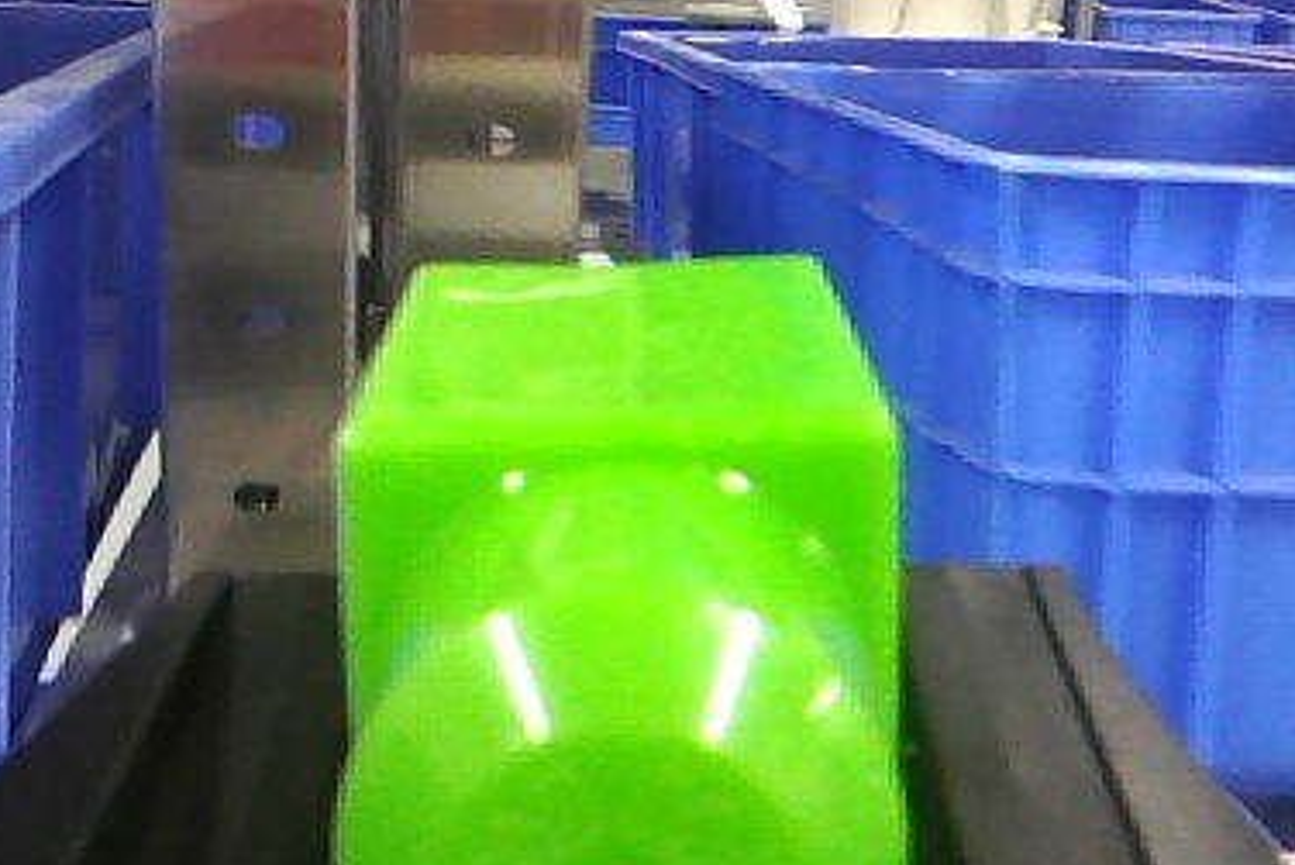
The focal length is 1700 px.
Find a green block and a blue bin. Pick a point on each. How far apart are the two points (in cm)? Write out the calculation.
Green block: at (611, 446), depth ~ 9.0 cm
Blue bin: at (1193, 373), depth ~ 41.7 cm
Offset across the image ~ 14.6 cm
Depth offset = 41.7 - 9.0 = 32.7 cm
Total distance = sqrt(offset across the image**2 + depth offset**2) = sqrt(14.6**2 + 32.7**2) = 35.8 cm
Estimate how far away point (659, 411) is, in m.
0.091
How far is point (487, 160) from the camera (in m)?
0.417
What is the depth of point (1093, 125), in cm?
85.7
